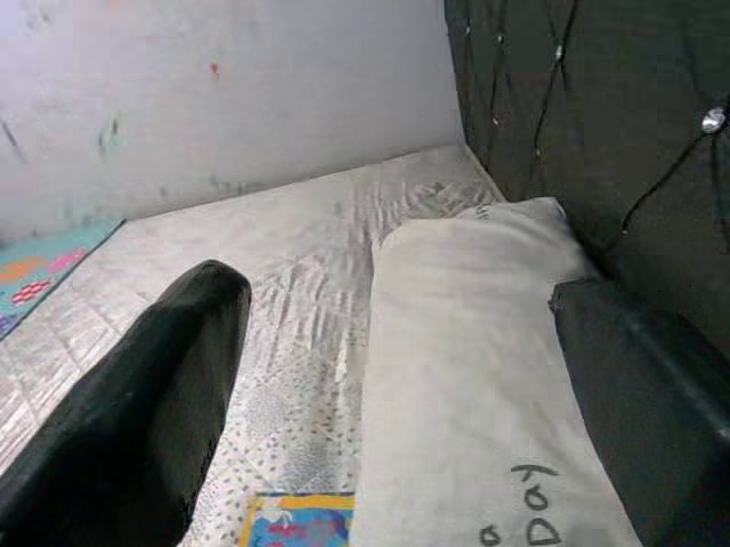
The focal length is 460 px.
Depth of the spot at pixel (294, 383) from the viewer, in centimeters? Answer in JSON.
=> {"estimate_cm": 73.2}
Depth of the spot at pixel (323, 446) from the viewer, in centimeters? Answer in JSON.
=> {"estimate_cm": 62.4}
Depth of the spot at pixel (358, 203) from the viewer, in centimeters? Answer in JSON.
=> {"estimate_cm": 123.1}
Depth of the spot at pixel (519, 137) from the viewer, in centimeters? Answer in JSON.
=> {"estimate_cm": 84.2}
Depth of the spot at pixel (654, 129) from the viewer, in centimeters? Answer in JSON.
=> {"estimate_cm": 43.4}
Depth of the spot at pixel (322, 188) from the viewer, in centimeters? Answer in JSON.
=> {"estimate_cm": 138.9}
